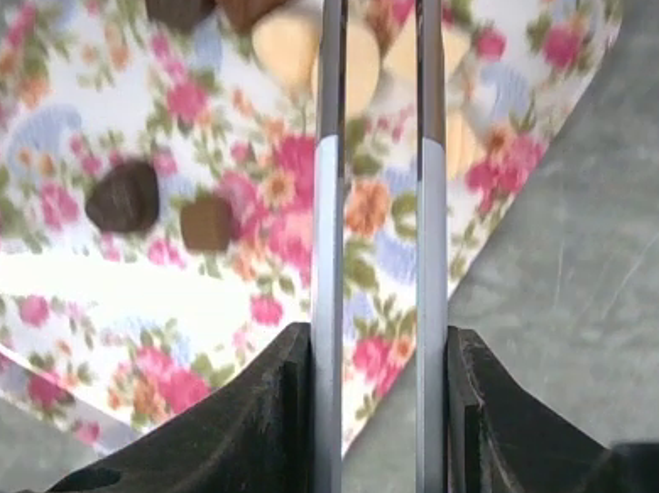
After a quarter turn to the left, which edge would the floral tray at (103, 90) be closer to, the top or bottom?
Bottom

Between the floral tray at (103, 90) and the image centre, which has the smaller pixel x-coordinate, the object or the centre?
The object

